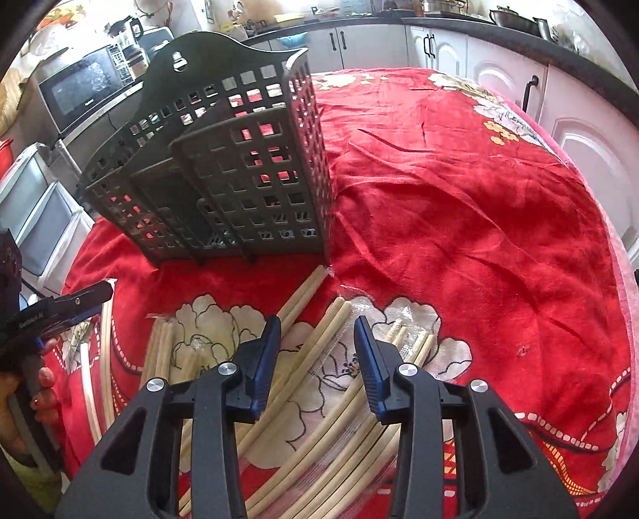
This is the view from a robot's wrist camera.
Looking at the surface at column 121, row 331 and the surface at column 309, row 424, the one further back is the surface at column 121, row 331.
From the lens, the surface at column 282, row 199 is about 125 mm away.
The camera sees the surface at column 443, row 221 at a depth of 151 mm.
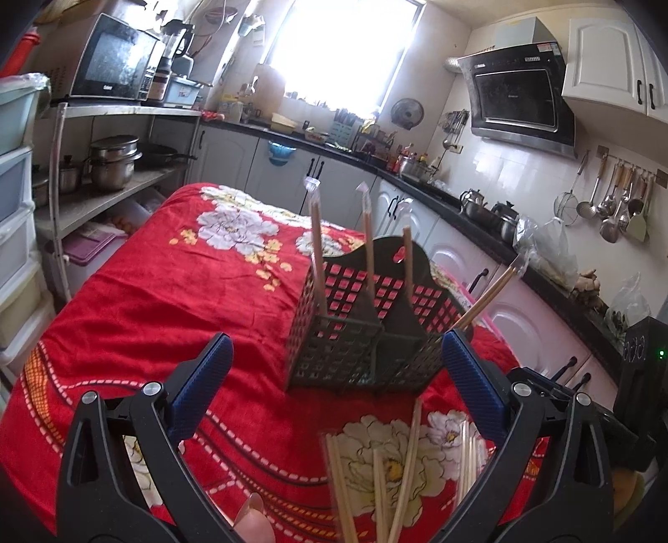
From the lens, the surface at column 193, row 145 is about 1339 mm away.
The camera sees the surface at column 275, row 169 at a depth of 1547 mm.
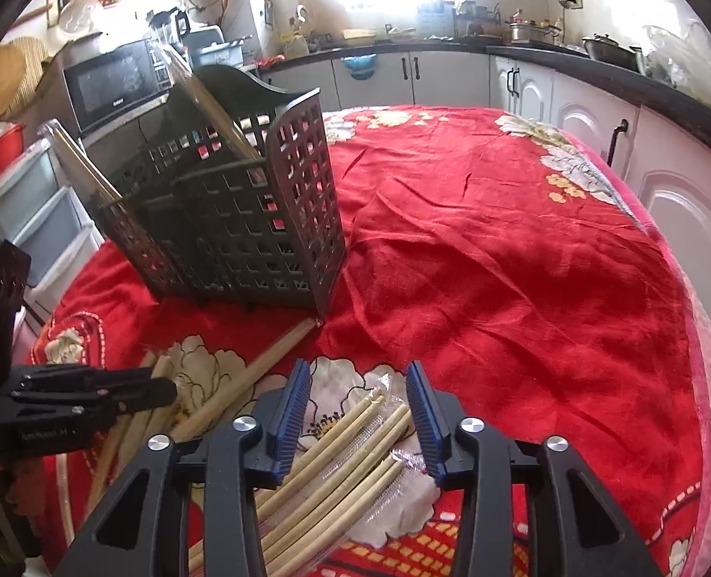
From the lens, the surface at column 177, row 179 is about 124 mm away.
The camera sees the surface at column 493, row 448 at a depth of 64 mm.
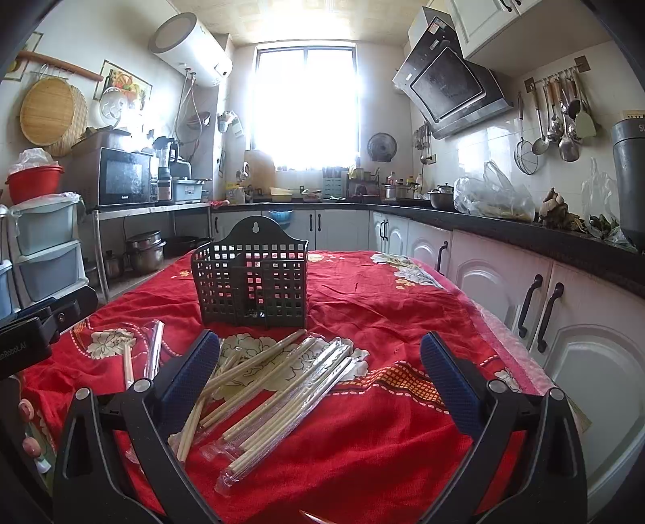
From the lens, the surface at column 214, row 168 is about 2007 mm away.
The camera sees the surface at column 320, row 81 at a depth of 2148 mm.
